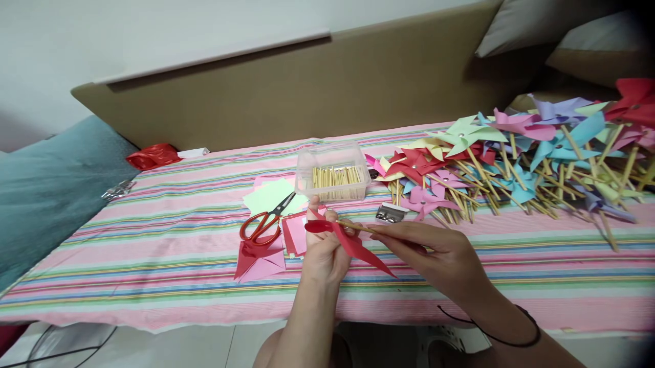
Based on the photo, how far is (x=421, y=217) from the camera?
35.5cm

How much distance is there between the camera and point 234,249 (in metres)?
0.374

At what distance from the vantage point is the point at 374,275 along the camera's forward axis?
0.295 metres

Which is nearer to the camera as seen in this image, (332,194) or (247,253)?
(247,253)

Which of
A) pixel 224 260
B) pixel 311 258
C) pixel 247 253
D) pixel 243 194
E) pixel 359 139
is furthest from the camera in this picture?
pixel 359 139

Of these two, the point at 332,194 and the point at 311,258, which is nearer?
the point at 311,258

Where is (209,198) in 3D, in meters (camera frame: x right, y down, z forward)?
(-0.349, 0.055, 0.512)

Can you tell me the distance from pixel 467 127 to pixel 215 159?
2.678ft

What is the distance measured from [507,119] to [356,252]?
39.9 centimetres

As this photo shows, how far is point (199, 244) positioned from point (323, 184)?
36.3cm

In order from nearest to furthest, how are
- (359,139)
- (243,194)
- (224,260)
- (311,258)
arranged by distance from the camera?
(311,258) → (224,260) → (243,194) → (359,139)

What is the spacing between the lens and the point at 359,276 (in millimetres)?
298

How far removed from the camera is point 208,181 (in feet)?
1.932

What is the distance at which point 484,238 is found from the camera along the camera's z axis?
31.5 cm

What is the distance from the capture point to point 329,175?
0.489m

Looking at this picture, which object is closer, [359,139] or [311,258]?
[311,258]

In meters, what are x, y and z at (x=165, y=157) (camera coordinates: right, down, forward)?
(-0.679, -0.158, 0.715)

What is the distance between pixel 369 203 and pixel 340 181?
0.369ft

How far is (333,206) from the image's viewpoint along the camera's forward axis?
1.434ft

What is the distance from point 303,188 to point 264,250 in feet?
0.727

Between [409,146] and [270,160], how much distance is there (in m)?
0.459

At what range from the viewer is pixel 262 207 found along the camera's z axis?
0.443m

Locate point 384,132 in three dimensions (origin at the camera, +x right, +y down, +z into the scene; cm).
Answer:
(24.3, -26.5, 62.7)
